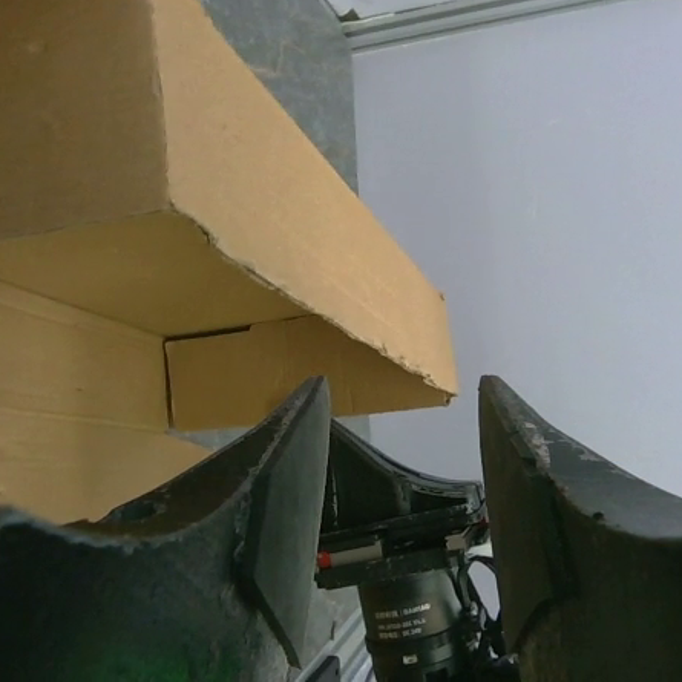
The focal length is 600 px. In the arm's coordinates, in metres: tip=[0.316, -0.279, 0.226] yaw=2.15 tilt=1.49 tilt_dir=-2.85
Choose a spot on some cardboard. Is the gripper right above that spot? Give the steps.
Cardboard: at (106, 164)
Spot straight below the gripper: left of the picture
Offset right in the picture ≈ -0.062 m (measured in the arm's xy plane; from this camera angle, the point appears right of the landing spot)
Offset up in the picture ≈ 0.032 m
Picture right, in the arm's axes = (cos(yaw), sin(yaw)) = (cos(2.15), sin(2.15)) = (-0.547, 0.837)
Picture up, in the arm's axes = (-sin(yaw), cos(yaw)) = (-0.837, -0.547)
Move = offset right × picture right + offset up × picture up = -0.062 × (-0.547, 0.837) + 0.032 × (-0.837, -0.547) = (0.007, -0.069) m
New position = tip + move = (0.316, -0.279) + (0.007, -0.069) = (0.323, -0.348) m
Distance to move = √(0.007² + (-0.069)²) = 0.069 m
Lined up (within 0.02 m)? 0.069 ≥ 0.02, so no
